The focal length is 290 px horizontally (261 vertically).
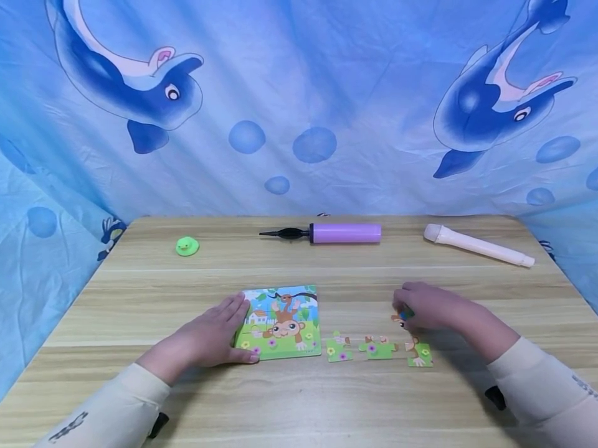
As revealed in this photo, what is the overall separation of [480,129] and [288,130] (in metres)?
0.358

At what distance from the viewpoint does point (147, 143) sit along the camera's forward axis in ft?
1.985

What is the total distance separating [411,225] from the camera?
71.1cm

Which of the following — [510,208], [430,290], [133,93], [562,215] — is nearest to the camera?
[430,290]

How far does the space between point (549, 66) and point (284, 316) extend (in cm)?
64.2

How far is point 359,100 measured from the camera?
0.479 metres

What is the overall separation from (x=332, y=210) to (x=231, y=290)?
0.326 meters

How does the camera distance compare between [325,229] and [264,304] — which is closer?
[264,304]

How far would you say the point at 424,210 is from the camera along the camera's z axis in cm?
71.6

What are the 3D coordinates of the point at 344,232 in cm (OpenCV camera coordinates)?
(10.4, 2.1, 65.1)

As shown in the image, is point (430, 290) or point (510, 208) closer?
point (430, 290)

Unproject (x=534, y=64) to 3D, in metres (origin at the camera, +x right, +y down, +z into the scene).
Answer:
(0.366, -0.276, 0.417)

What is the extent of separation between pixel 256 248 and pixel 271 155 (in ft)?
0.772

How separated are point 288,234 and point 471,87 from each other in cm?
47.1

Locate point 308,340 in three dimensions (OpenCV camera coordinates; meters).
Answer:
(0.017, 0.226, 0.507)

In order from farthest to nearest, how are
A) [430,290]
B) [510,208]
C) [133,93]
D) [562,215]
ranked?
1. [510,208]
2. [562,215]
3. [133,93]
4. [430,290]

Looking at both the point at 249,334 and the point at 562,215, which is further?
the point at 562,215

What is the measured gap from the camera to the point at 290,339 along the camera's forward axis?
0.510 meters

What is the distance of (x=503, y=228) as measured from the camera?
688mm

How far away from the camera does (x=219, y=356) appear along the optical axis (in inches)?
17.39

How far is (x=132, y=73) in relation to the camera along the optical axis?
1.577ft

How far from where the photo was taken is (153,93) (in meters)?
0.511

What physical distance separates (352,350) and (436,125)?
0.464 metres
